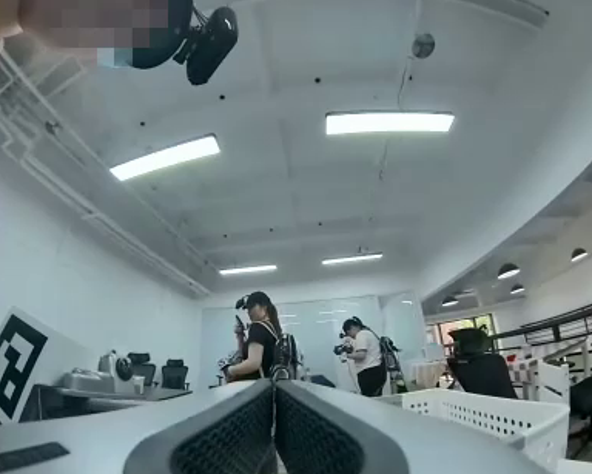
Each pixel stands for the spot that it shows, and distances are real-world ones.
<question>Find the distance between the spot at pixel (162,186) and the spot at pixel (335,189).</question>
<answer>291.8 cm.</answer>
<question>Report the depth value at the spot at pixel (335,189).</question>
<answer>403.9 cm.</answer>
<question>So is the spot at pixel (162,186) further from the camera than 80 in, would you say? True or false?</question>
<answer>True.</answer>
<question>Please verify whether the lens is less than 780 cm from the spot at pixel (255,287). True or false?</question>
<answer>True.</answer>
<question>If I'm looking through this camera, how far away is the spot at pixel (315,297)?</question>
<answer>546.5 cm.</answer>
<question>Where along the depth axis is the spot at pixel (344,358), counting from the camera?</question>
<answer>252.1 cm.</answer>
